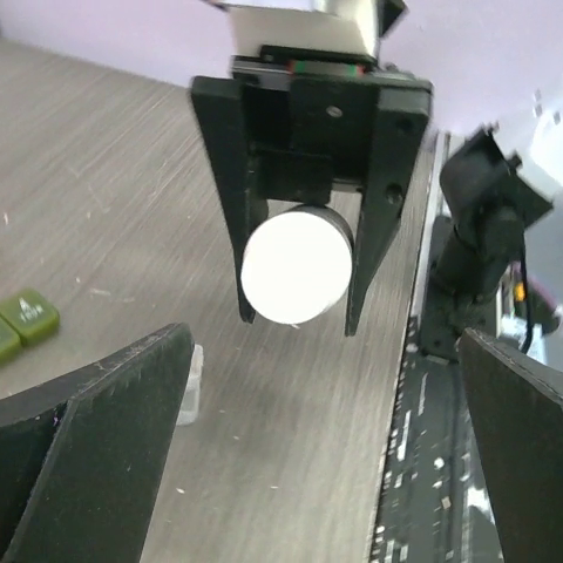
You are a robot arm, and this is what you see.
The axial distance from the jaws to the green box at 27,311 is 11.8 cm.
